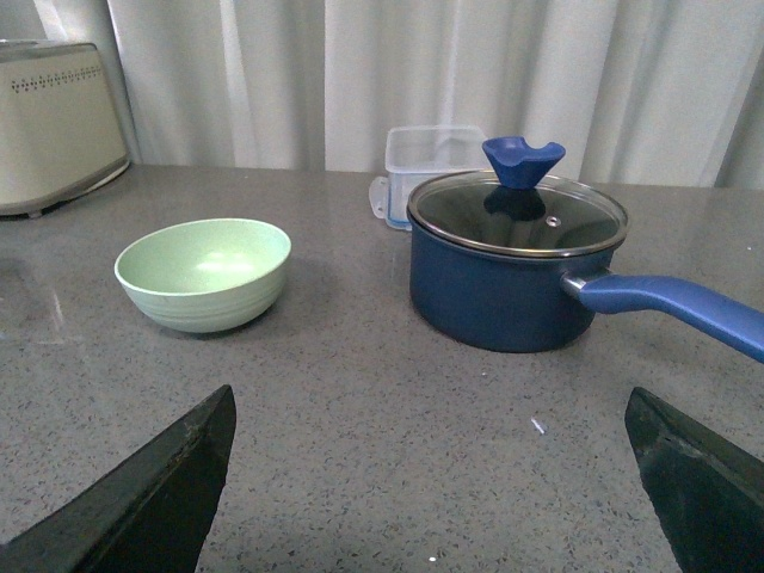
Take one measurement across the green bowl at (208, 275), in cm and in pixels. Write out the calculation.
True size ≈ 12.5 cm
Edges: (116, 275), (285, 275)
Size in the image = 285 - 116 = 169 px
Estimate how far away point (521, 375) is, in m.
0.340
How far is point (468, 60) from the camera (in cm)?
64.4
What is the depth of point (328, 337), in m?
0.377
